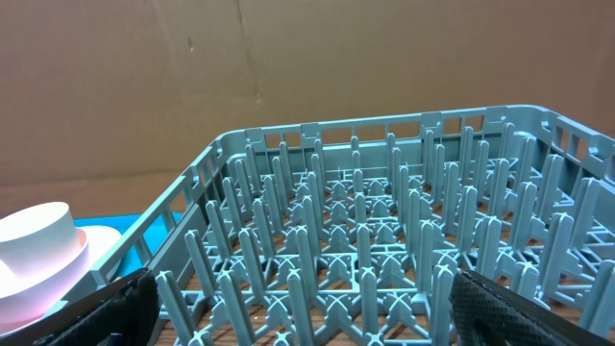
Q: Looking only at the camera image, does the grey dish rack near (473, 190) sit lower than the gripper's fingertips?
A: No.
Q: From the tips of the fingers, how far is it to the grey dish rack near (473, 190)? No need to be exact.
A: 26cm.
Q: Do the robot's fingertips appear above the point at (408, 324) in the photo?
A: Yes.
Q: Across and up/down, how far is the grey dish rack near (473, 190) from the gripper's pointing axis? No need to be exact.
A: 16cm to the right, 7cm down.
